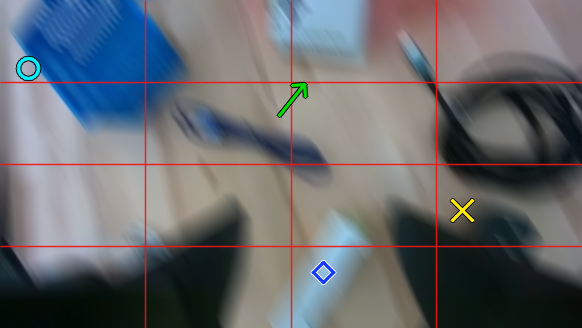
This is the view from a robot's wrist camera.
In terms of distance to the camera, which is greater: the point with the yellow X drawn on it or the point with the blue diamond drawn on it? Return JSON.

{"estimate": "point with the yellow X drawn on it"}

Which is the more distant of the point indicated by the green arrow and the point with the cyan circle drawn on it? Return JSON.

{"estimate": "point with the cyan circle drawn on it"}

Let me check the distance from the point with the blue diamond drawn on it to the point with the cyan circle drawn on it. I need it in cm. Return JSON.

{"estimate_cm": 47.0}

